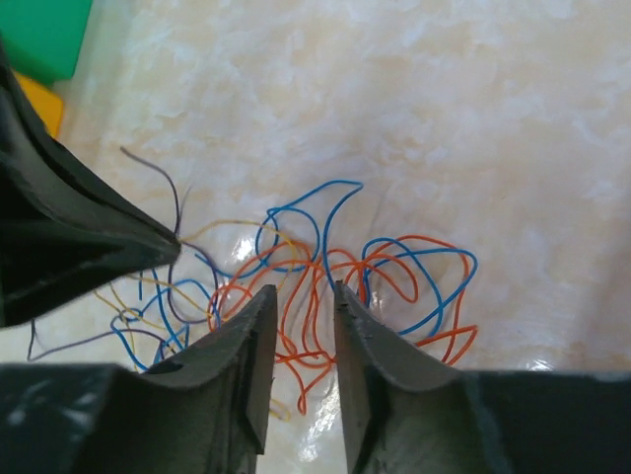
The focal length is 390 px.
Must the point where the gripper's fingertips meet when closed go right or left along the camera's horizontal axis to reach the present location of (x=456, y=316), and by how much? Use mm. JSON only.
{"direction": "right", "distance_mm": 80}

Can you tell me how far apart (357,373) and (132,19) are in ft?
1.18

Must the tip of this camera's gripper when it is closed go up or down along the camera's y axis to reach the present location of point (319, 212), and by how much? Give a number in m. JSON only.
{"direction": "up", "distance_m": 0.037}

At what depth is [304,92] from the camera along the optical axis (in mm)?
259

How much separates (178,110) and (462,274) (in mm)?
229

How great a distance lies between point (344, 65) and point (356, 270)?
0.14 meters

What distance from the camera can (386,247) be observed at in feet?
0.74

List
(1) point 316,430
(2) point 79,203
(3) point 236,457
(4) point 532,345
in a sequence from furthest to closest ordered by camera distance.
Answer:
(1) point 316,430, (4) point 532,345, (2) point 79,203, (3) point 236,457

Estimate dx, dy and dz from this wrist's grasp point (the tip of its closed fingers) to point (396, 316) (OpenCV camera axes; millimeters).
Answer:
(49, 23, 68)

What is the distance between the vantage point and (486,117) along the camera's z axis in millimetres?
221

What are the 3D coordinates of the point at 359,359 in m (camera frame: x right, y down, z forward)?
(0.009, 0.025, 0.080)

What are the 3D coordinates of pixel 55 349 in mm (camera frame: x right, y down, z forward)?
(-192, 80, 282)

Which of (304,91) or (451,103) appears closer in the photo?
(451,103)

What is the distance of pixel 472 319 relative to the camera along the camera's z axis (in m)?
0.20

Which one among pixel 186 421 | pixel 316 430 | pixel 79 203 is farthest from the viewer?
pixel 316 430

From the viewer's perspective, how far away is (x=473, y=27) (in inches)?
9.16

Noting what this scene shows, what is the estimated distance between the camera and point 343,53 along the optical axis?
256mm

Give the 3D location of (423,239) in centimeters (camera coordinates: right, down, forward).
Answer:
(6.1, 0.0, 22.0)

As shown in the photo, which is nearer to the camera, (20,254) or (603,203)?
(20,254)

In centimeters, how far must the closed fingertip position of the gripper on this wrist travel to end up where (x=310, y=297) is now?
8.5

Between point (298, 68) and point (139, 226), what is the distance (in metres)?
0.16

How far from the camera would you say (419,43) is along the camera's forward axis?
24.1 centimetres

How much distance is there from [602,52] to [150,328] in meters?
0.32

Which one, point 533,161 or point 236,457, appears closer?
point 236,457

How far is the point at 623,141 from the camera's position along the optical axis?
0.20m

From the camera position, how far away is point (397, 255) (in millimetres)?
222

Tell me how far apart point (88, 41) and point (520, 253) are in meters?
0.37
